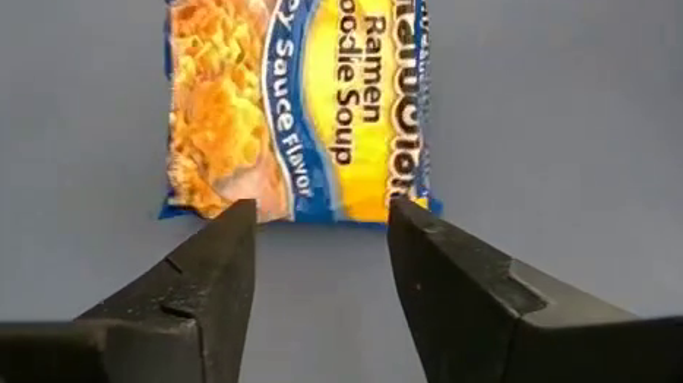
Operator: Where do I need to move, side to side and up and down, to be pointing at the packet?
[1] left: 0.7 cm / up: 2.6 cm
[2] left: 0.7 cm / down: 2.6 cm
Robot: 1
Operator: How far must I push the gripper forward so the fingertips line up with the packet?
[1] 3.5 cm
[2] 7.0 cm
Robot: 2
